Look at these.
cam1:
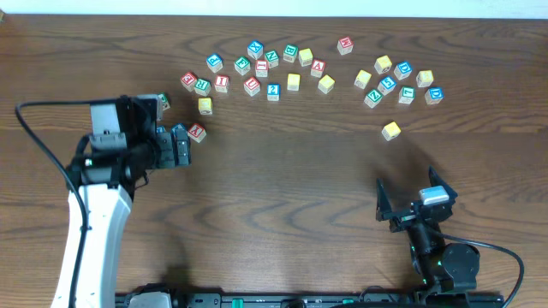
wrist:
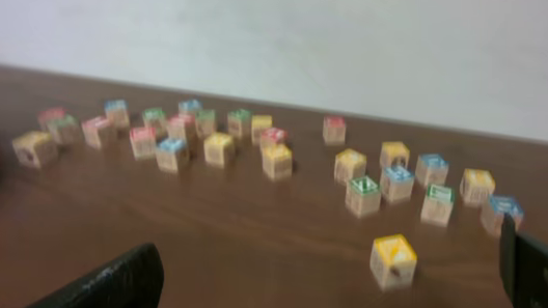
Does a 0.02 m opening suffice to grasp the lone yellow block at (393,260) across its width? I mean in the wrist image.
no
